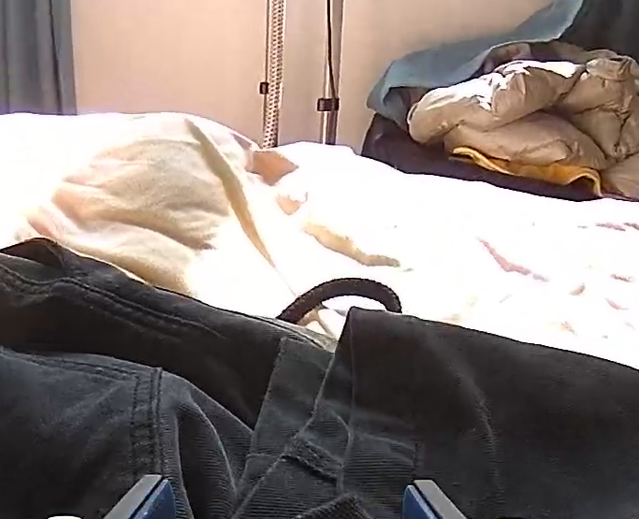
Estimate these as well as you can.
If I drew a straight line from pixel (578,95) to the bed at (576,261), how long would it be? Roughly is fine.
84 centimetres
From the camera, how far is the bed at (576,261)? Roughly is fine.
51 centimetres
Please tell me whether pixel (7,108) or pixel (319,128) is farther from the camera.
pixel (7,108)
